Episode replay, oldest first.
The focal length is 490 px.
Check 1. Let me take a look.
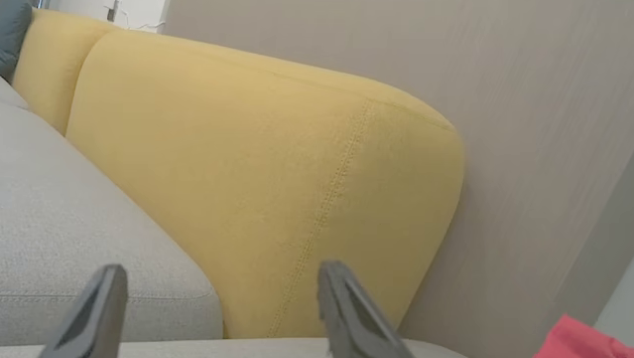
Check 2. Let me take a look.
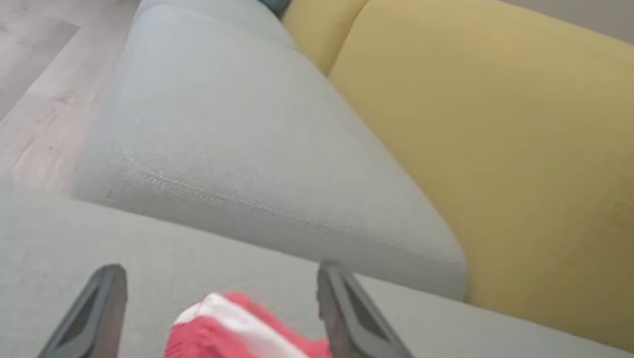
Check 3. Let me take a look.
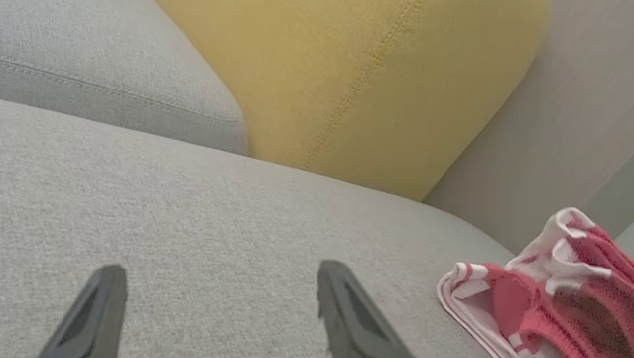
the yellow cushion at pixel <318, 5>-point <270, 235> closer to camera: point <270, 235>
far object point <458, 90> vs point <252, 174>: point <458, 90>
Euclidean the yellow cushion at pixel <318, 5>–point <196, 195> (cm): 44.5
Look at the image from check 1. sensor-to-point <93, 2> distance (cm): 232.7
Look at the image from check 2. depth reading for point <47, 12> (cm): 209.0
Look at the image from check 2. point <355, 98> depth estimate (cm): 140.7
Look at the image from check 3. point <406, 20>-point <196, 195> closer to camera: point <196, 195>
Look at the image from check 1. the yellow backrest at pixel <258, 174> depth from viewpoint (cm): 72.0
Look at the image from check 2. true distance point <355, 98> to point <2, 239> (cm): 118.5
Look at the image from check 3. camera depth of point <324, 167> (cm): 67.0
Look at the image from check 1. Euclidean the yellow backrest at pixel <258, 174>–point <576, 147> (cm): 44.6
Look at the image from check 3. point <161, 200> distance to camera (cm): 26.4
